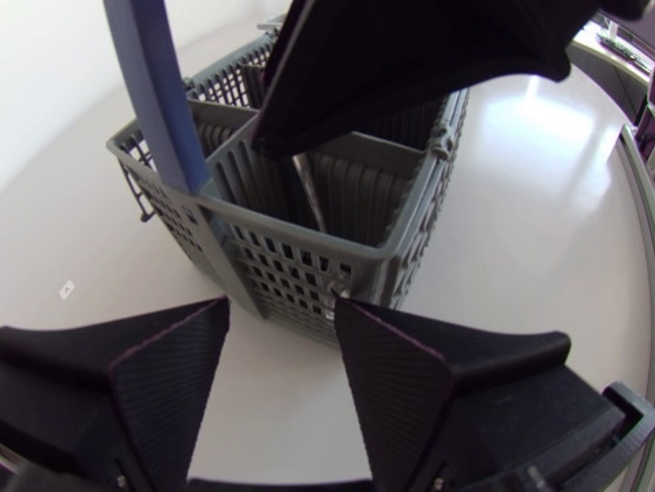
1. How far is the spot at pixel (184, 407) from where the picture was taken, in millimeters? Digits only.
59
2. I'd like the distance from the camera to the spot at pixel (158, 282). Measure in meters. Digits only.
0.211
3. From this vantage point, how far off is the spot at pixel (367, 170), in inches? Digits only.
5.7
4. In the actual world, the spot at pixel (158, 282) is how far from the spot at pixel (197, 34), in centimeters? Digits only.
69.1
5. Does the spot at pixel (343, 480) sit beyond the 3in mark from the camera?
Yes.
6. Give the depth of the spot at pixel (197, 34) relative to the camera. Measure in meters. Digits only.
0.585
